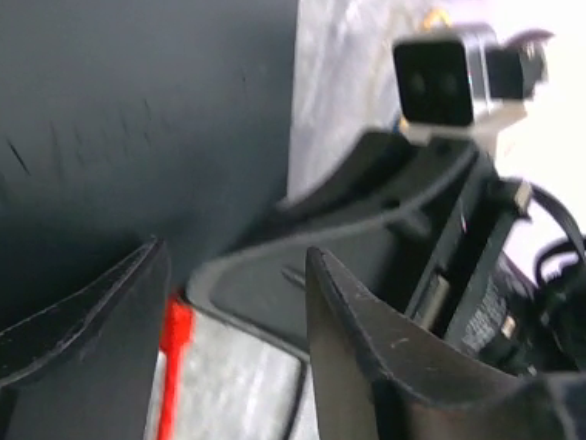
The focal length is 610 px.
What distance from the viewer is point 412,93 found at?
0.898 ft

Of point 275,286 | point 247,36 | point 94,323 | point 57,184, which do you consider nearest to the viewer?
point 94,323

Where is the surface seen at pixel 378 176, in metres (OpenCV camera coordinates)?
(0.034, -0.017, 0.243)

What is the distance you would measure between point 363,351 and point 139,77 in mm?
79

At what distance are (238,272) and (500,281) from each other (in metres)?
0.121

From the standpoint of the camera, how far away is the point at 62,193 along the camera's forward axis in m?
0.114

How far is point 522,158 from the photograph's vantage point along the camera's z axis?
0.699m

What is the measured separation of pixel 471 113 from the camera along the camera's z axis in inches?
9.95

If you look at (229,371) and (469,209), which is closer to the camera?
(469,209)

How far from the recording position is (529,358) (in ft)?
0.888

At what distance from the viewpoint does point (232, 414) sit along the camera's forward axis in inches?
11.42

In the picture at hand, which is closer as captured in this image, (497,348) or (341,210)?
(341,210)

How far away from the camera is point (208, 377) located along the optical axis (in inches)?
10.19

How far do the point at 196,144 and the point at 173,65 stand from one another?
0.025 m

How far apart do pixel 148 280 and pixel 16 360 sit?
0.176 ft

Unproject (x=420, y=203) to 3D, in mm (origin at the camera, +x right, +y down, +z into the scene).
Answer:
(44, -6, 214)

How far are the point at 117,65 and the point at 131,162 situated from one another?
0.074ft

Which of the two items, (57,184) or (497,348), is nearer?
(57,184)

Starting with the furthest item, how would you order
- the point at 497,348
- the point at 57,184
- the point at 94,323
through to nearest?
the point at 497,348, the point at 57,184, the point at 94,323

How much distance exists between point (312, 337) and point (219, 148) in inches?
2.51

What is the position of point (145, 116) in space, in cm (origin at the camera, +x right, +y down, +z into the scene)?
(-3.3, -2.3, 13.4)

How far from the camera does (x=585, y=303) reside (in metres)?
0.258

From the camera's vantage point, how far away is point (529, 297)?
27.6 centimetres
